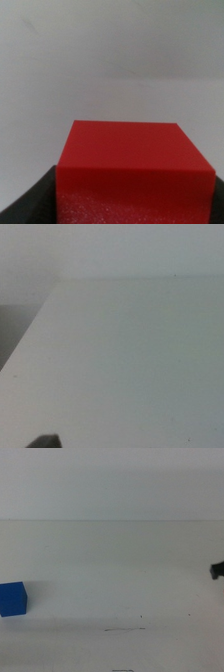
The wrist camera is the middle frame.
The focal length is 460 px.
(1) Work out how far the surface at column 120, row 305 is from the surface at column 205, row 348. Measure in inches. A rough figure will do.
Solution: Just about 6 in.
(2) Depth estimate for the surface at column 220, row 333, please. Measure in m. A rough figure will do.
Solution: Around 0.49 m.
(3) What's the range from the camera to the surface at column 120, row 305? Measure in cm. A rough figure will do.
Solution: Around 59 cm.
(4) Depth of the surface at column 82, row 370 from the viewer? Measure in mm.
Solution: 462 mm.
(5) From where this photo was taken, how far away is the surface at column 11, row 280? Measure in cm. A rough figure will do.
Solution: Roughly 69 cm.
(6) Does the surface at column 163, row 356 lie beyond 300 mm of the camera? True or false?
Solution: True
